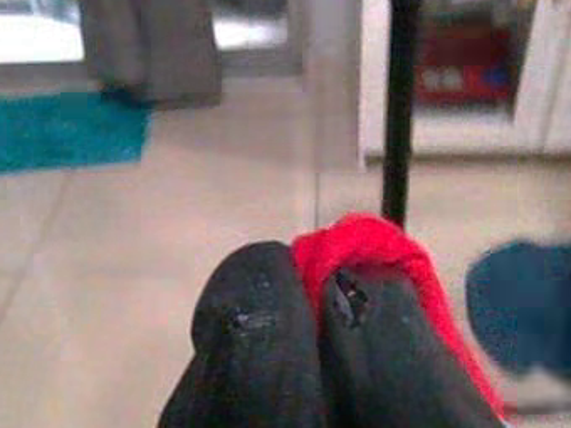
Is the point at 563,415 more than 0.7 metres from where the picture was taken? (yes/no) yes
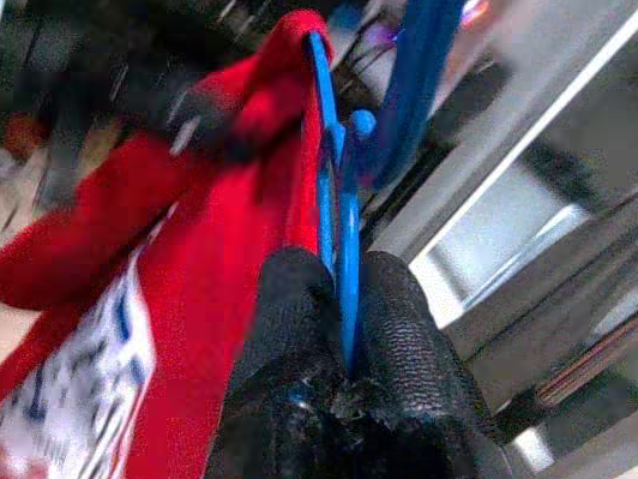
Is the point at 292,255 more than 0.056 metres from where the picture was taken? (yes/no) yes
